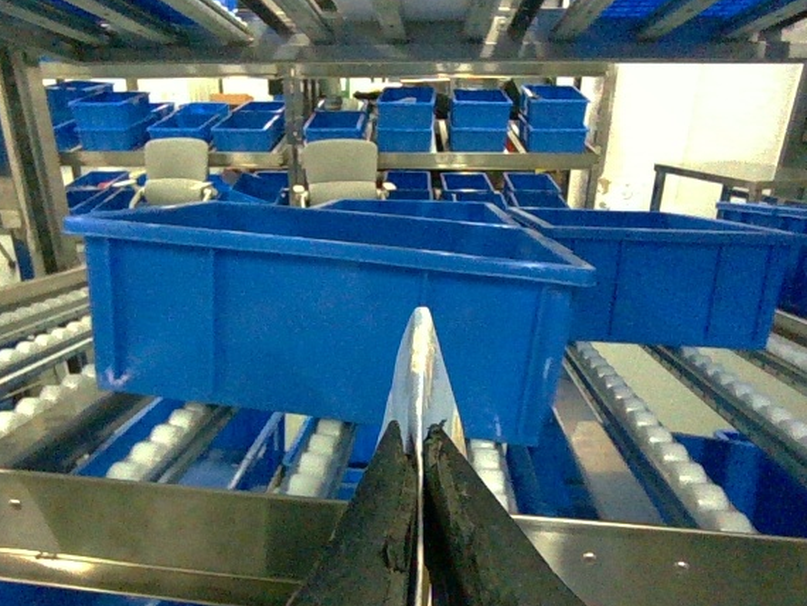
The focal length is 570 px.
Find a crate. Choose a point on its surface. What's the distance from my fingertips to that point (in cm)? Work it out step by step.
Where the fingertips would meet: pixel (415, 435), depth ~ 10.1 cm
Crate: pixel (189, 327), depth ~ 53.3 cm
Forward = object depth - fingertip depth = 53.3 - 10.1 = 43.2 cm
Right of the fingertips ~ -17.4 cm
Down from the fingertips ~ -0.3 cm
Straight-line distance = sqrt(forward**2 + right**2 + down**2) = sqrt(43.2**2 + (-17.4)**2 + (-0.3)**2) = 46.6 cm
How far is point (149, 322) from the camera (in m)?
0.538
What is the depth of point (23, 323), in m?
0.942
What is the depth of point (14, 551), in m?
0.440
